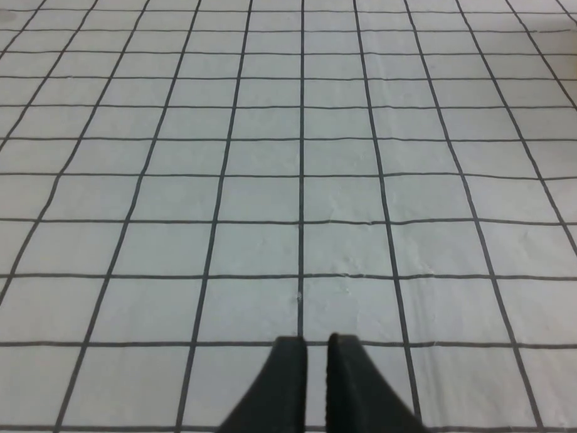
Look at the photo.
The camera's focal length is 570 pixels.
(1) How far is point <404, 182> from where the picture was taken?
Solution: 34.8 centimeters
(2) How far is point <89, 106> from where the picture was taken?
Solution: 41.8 centimeters
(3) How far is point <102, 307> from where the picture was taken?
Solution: 27.9 centimeters
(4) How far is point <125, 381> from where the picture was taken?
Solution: 24.7 centimeters
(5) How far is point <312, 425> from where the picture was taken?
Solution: 23.3 centimeters
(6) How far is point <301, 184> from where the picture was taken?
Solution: 34.9 centimeters
